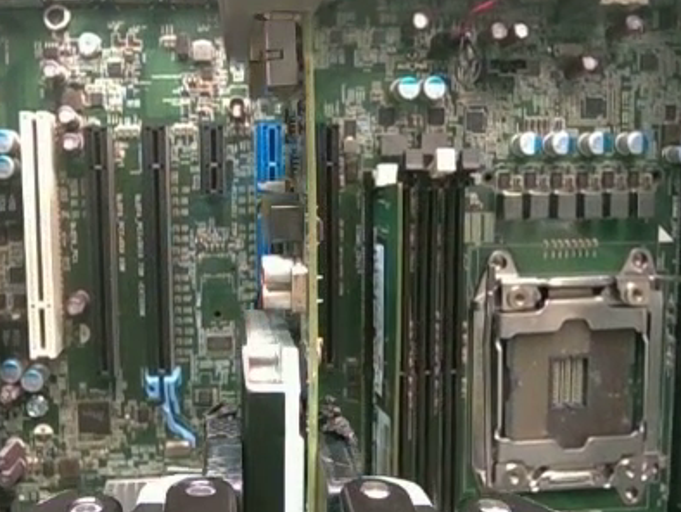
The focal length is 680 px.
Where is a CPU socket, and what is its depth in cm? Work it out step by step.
Pixel: (564, 348)
Edge pixels: (566, 277), (566, 488)
Span in the image = 488 - 277 = 211 px
Physical span ~ 8.3 cm
Depth = focal length * physical span / span in the image = 680 * 8.3 / 211 = 26.7 cm
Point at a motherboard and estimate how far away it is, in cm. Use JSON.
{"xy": [522, 168], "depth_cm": 25.6}
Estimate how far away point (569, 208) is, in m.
0.251
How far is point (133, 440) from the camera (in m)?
0.257
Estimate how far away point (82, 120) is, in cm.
24.4
